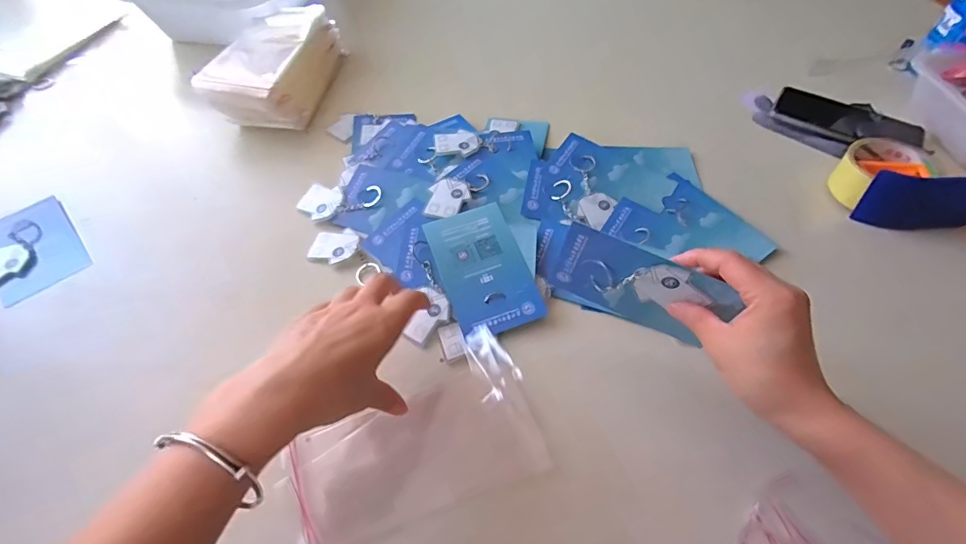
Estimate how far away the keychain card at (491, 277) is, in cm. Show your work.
Opposite edges: (460, 213), (508, 330)
Actual size ~ 12.2 cm
Size in pixels = sqrt((508 - 460)**2 + (330 - 213)**2) = 126 px
Focal length ~ 480 px
Distance = focal length * actual size / size in pixels = 480 * 12.2 / 126 = 46.5 cm
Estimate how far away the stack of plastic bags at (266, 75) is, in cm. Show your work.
Opposite edges: (212, 107), (324, 7)
Actual size ~ 20.5 cm
Size in pixels = sqrt((324 - 212)**2 + (107 - 7)**2) = 150 px
Distance = focal length * actual size / size in pixels = 480 * 20.5 / 150 = 65.6 cm
